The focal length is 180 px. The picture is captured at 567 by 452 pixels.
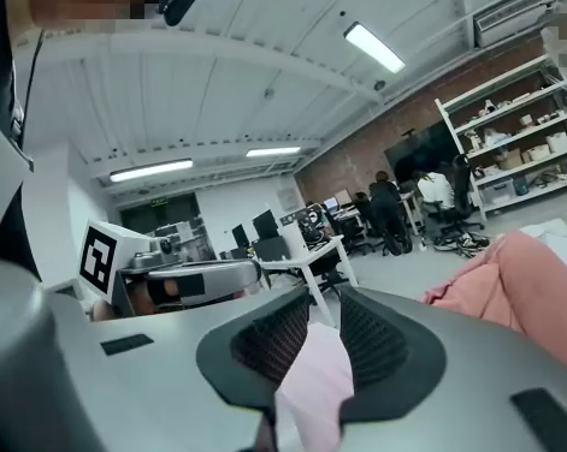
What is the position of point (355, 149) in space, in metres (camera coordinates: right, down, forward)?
(1.781, -1.915, 4.021)

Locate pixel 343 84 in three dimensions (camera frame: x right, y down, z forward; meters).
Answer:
(0.884, -2.270, 2.253)

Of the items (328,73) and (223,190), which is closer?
(328,73)

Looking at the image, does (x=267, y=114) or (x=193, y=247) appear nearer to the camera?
(x=267, y=114)

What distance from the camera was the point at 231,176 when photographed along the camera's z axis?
15.799 ft

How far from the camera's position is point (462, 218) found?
5.732 feet

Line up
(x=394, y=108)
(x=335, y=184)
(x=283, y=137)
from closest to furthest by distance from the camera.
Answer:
(x=394, y=108), (x=283, y=137), (x=335, y=184)

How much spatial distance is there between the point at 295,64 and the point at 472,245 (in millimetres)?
3138

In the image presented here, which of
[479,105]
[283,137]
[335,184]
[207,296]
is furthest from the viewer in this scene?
[335,184]

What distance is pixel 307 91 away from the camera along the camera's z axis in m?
2.51

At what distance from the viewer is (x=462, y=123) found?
6.077 feet

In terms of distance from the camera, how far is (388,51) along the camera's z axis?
1.31m

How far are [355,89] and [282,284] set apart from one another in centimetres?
354.6

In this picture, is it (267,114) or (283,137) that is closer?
(267,114)

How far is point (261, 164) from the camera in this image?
15.040ft

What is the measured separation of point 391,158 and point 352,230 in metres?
1.79

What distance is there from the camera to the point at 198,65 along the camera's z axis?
1527 mm

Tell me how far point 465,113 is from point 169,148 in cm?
540.1

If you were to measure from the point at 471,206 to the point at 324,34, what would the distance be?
300.1cm

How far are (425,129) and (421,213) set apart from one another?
162.5cm

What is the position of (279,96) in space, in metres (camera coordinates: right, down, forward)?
(-0.141, -2.067, 2.504)

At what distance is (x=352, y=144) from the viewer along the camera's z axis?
4.05 meters

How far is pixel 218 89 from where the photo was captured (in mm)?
2011
